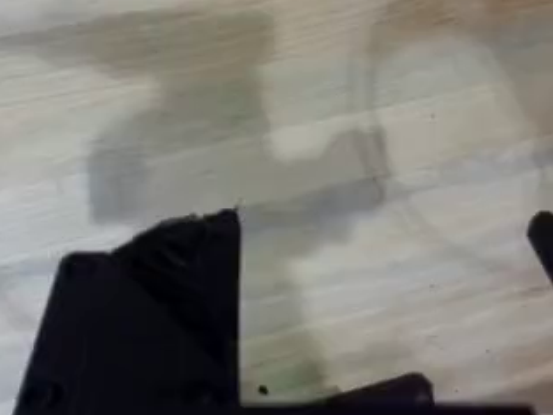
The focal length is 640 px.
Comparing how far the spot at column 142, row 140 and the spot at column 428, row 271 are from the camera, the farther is the spot at column 428, row 271.
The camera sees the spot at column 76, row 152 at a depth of 40.1 cm.
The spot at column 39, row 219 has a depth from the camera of 40.4 cm.
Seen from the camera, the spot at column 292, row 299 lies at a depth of 45.2 cm.
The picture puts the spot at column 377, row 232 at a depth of 45.6 cm.
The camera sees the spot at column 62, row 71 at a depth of 39.0 cm.
